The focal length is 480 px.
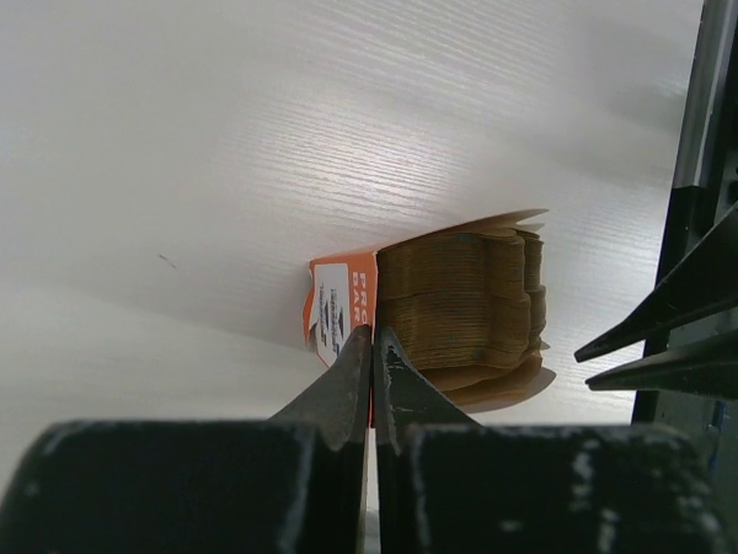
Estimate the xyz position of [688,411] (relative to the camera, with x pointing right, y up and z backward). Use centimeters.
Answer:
(22.7, -9.6, -33.2)

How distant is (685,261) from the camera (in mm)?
150

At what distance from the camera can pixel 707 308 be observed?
14.6 centimetres

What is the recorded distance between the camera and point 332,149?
266mm

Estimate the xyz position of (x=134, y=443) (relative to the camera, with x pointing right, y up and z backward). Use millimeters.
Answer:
(-17, -12, -34)

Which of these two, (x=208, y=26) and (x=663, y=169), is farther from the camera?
(x=663, y=169)

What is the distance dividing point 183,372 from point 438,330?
149 millimetres

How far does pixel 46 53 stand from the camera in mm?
228

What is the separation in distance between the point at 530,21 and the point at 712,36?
150mm

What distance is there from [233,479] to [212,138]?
244 millimetres

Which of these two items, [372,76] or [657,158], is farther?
[657,158]

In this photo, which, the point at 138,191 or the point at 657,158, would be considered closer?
the point at 138,191

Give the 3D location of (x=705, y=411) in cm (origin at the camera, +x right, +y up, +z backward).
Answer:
(24.2, -9.7, -33.6)

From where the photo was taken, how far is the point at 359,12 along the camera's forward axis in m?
0.27

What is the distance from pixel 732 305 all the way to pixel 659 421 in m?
0.23

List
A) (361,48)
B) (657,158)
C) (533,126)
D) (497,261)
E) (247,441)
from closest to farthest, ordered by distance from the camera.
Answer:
(247,441) < (497,261) < (361,48) < (533,126) < (657,158)

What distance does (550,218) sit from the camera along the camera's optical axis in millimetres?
303

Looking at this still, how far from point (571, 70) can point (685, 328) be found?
193 millimetres

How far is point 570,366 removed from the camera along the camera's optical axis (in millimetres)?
311

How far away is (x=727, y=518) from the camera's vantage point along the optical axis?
0.34 m

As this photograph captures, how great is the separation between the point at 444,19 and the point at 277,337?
0.21 meters

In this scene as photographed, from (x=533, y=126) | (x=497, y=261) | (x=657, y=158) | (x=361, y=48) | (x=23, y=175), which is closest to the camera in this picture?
(x=497, y=261)

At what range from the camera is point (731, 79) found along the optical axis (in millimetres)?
333
